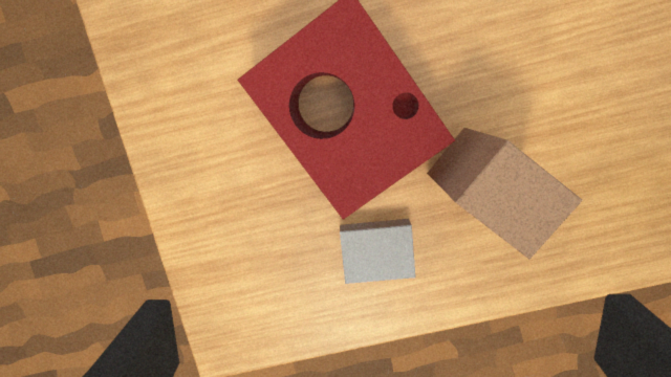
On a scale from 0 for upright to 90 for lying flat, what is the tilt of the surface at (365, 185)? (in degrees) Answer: 90
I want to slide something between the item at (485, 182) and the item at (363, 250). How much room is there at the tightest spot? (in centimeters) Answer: 4.1
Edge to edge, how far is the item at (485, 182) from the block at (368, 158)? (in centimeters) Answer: 1.4
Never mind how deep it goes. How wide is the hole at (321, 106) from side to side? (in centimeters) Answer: 4.6
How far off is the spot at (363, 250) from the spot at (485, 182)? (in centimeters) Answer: 14.0
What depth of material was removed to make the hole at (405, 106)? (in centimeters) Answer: 2.2
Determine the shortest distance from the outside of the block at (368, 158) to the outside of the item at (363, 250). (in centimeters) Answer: 2.2
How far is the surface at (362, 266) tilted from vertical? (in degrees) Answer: 90
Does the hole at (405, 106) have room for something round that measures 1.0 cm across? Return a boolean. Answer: True
